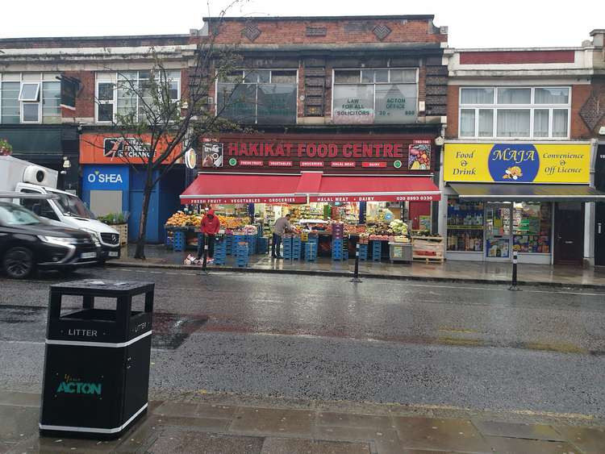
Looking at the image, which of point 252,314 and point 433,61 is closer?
point 252,314

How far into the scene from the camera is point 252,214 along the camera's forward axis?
70.9 feet

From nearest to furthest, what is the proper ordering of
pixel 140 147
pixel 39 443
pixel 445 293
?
pixel 39 443 < pixel 445 293 < pixel 140 147

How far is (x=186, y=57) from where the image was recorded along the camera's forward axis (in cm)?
2139

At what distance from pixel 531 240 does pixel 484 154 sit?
13.2ft

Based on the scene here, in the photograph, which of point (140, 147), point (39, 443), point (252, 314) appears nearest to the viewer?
point (39, 443)

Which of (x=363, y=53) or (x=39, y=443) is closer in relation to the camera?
(x=39, y=443)

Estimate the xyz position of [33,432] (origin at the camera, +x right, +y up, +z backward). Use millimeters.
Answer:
(-2028, -1551, -3623)

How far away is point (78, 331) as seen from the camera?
139 inches

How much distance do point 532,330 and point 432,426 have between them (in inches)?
196

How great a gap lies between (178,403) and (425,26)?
20.2m

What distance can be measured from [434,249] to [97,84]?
1671cm

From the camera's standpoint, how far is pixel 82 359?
352 cm

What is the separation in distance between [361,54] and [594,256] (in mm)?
12581

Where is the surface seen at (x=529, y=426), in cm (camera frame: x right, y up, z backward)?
(194, -171, -411)

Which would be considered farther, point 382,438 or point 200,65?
point 200,65

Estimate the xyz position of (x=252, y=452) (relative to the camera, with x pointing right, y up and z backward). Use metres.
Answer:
(-0.35, -1.62, -3.44)

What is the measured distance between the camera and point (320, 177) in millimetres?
20359

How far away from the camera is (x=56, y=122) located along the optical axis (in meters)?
22.2

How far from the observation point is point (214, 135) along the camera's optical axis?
20922 mm

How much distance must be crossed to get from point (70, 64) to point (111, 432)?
22.5m

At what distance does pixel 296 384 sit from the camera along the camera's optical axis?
5.21 m

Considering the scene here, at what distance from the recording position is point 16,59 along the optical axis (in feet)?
73.1
